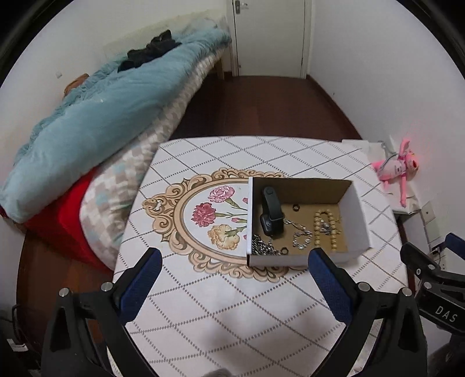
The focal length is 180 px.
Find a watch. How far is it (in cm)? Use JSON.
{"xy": [272, 215], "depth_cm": 25.2}
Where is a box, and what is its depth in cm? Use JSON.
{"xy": [357, 215], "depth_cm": 23.1}
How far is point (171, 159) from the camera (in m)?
0.404
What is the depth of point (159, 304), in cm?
22.7
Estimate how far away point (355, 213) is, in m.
0.239
